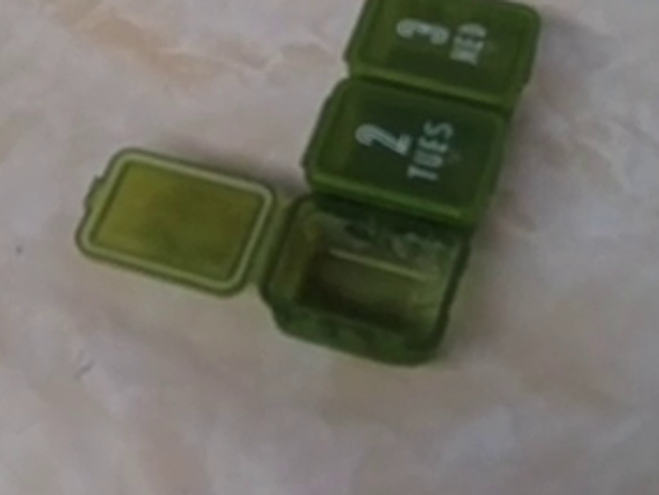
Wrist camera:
Q: How far off is the spot at (45, 479) from whoever took this picture?
A: Close to 0.253 metres.
Q: what depth is the spot at (523, 445) at
A: About 0.249 metres from the camera.
Q: How far does the spot at (116, 331) sit from the spot at (505, 121)?
A: 0.100 metres or so.
Q: Which would the camera see as farther away: the spot at (396, 237) or the spot at (563, 24)?
A: Probably the spot at (563, 24).
